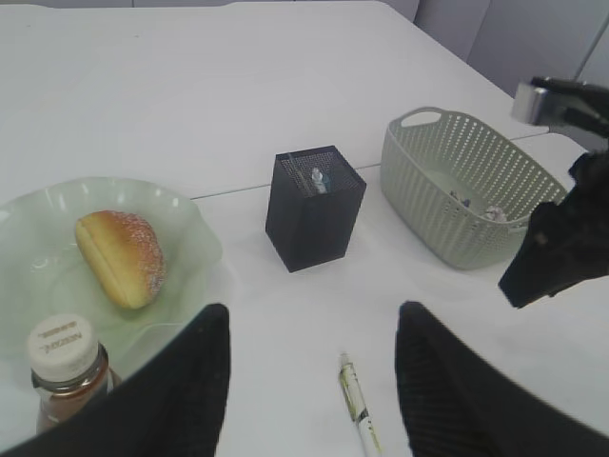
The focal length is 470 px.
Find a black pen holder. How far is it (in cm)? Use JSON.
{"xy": [318, 189], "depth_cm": 44.5}
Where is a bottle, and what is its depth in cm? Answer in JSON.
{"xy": [72, 376], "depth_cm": 24.1}
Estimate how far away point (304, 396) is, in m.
0.408
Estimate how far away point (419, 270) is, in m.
0.540
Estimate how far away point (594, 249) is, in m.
0.300
